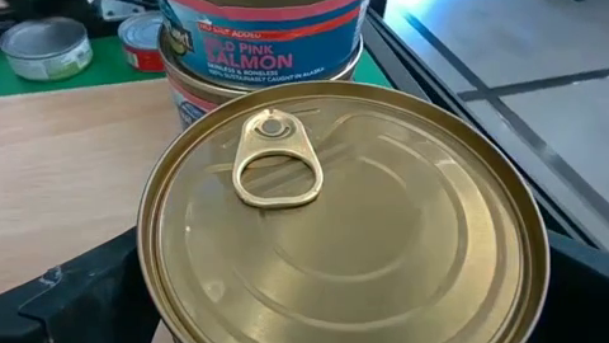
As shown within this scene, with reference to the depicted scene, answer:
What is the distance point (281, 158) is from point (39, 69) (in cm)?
45.0

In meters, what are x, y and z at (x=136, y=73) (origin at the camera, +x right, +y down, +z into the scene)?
(-0.194, -0.114, 0.472)

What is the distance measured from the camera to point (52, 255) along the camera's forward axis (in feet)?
0.983

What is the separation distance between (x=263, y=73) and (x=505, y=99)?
2.023 meters

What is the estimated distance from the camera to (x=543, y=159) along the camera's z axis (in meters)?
1.661

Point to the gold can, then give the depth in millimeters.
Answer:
(341,239), 84 millimeters

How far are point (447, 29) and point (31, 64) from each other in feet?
7.432

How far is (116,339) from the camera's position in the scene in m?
0.077

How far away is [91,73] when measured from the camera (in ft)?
1.528

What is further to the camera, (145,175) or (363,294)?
(145,175)

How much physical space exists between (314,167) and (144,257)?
0.132ft

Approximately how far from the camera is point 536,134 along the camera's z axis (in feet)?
5.779

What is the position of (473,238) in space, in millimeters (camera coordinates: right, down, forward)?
(35, 14, 84)

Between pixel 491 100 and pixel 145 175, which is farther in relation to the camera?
pixel 491 100

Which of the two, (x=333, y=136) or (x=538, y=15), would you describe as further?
(x=538, y=15)

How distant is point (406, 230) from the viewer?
85 millimetres

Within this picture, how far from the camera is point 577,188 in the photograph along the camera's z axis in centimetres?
156.4

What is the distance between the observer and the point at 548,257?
81 millimetres
